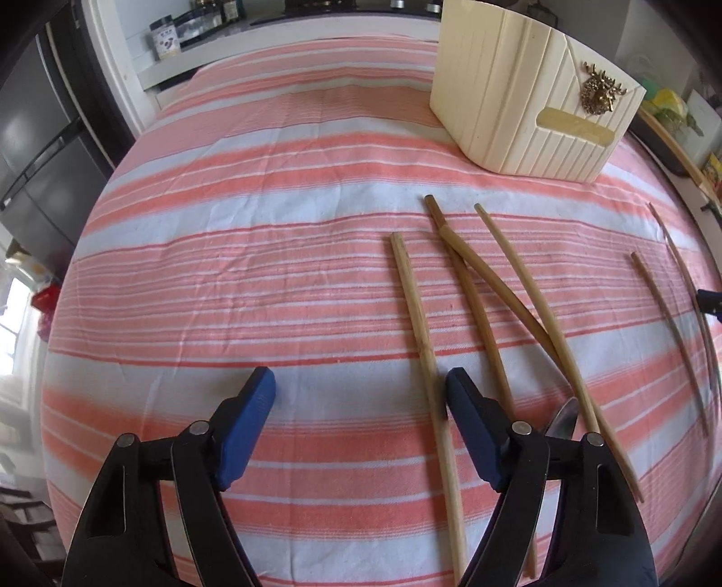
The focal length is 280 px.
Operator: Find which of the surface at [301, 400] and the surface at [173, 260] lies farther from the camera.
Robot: The surface at [173, 260] lies farther out.
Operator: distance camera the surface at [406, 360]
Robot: Somewhere near 12 centimeters.
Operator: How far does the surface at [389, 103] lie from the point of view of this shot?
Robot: Approximately 22 centimeters.
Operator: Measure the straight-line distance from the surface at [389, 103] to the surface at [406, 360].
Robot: They're about 23 centimeters apart.
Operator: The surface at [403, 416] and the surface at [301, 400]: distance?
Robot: Roughly 4 centimeters.
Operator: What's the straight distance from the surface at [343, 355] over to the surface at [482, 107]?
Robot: approx 18 centimeters
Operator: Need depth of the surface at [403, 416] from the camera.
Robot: Looks like 11 centimeters.
